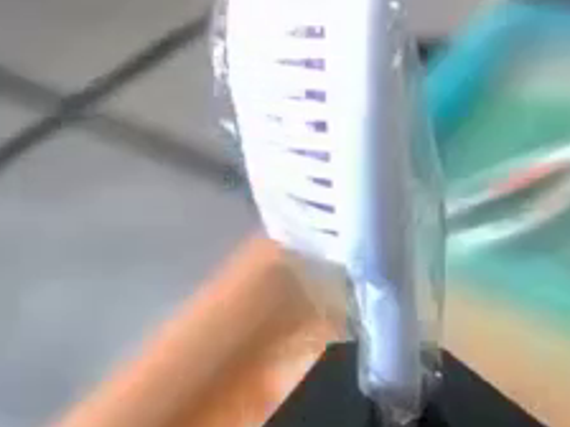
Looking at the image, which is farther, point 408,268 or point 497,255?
point 497,255

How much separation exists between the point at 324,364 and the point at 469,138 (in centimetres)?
47.2

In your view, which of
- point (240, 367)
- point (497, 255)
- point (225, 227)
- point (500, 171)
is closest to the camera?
point (240, 367)

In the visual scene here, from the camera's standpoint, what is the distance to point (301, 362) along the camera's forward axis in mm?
406

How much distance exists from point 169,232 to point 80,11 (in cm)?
116.6

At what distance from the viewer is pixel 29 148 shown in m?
2.067

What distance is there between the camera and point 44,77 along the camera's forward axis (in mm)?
2339

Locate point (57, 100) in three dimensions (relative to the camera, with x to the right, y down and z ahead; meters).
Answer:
(-0.605, -0.300, 2.234)

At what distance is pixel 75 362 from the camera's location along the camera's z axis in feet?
4.969

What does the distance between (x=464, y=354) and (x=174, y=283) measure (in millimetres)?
1329

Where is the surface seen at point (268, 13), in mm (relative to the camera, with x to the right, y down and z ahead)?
(-2, -21, 89)

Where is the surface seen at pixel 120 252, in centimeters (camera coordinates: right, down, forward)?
(-34.4, 8.5, 174.6)

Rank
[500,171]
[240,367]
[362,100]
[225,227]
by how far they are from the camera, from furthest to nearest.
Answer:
[225,227], [500,171], [240,367], [362,100]

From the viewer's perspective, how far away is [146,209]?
185.9 cm

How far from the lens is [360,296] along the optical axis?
8.9cm

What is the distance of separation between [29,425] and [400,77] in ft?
4.764

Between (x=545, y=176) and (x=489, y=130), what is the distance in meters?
0.067

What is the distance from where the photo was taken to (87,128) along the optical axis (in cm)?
213.1

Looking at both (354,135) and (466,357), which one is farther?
(466,357)

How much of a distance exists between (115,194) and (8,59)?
0.772 m

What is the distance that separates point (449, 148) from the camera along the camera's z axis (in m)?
0.545

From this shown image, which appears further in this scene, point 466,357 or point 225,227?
point 225,227

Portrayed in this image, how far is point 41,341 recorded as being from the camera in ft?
5.113
